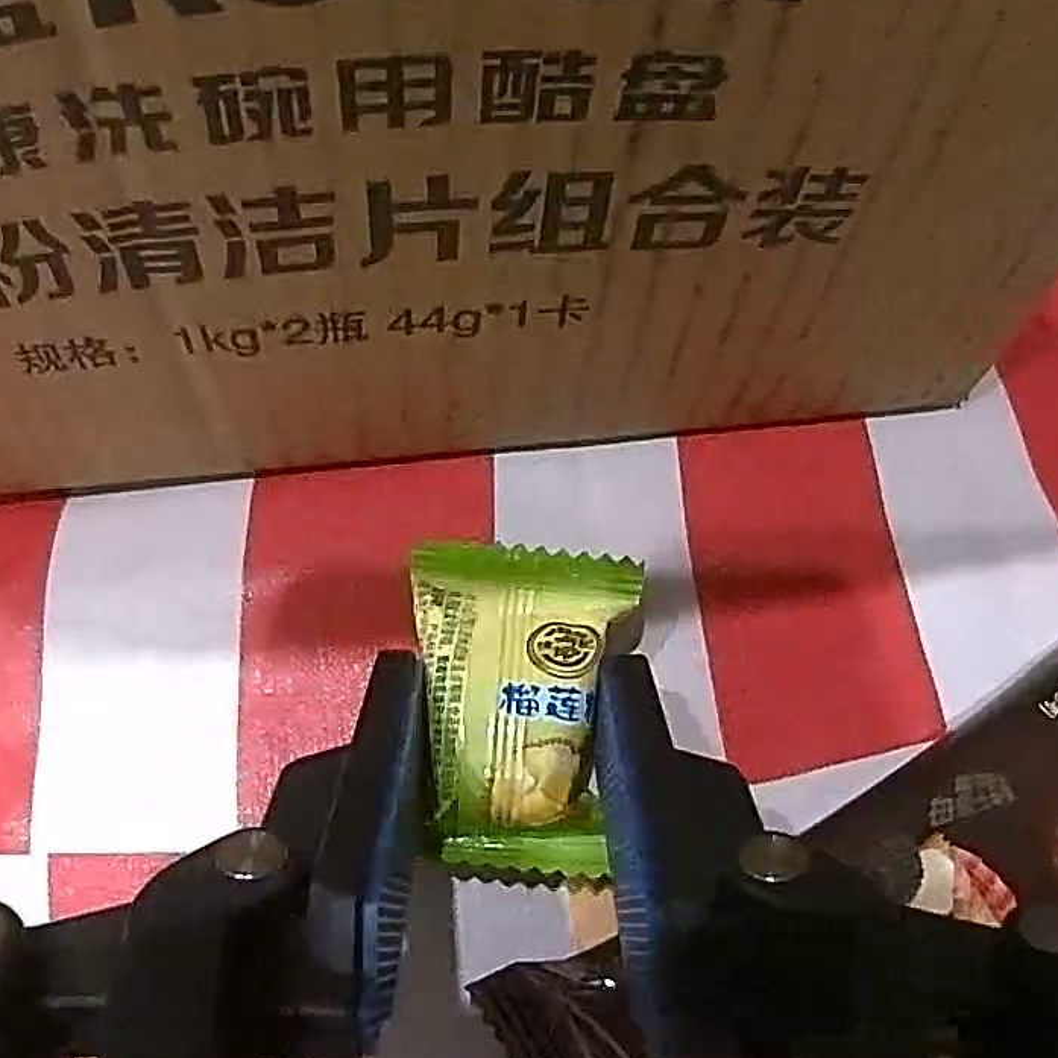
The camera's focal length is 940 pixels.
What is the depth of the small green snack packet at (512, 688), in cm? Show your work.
Real size ≈ 4.3 cm
Endpoints: (492, 871), (529, 548)
Size in pixels = √((529 - 492)² + (871 - 548)²) = 325 px
Distance = focal length × real size / size in pixels = 940 × 4.3 / 325 = 12.4 cm
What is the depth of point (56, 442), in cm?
12.4
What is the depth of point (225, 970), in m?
0.06
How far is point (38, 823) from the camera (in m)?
0.11
